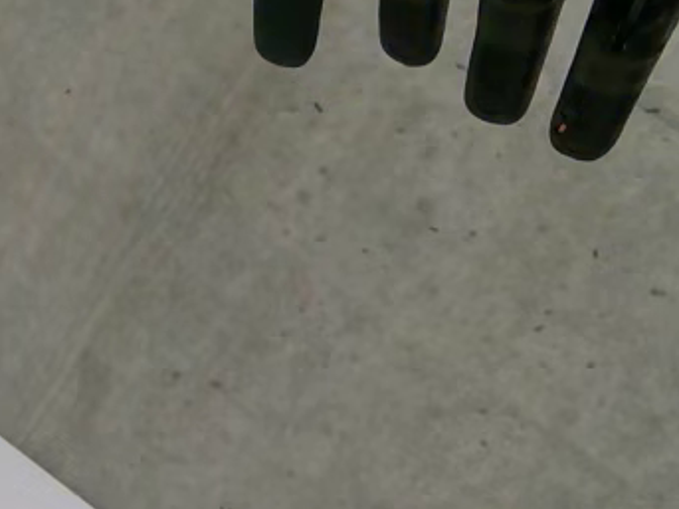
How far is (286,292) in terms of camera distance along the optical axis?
2.284 ft

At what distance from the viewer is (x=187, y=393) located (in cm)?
70.3

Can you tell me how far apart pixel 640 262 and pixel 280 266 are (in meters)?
0.299

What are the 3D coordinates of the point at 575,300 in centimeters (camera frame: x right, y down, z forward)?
(19.3, 3.9, 66.7)

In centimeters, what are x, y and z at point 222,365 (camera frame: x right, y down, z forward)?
(-10.7, 10.1, 70.0)

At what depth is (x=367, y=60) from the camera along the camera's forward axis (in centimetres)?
69.8

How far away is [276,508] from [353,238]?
9.91 inches

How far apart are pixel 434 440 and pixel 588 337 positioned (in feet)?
0.504

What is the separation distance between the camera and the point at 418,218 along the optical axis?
686 millimetres

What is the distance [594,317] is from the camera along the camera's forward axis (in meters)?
0.664

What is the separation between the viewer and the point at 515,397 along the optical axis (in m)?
0.668

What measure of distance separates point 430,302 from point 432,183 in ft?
0.332

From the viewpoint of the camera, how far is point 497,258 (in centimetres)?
67.6

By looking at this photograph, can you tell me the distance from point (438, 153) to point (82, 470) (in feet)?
1.440

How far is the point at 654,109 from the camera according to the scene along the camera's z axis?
2.192 feet

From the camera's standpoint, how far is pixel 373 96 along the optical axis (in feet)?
2.283

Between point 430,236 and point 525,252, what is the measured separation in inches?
3.12

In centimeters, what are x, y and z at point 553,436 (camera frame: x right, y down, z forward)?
(17.8, 15.4, 66.3)
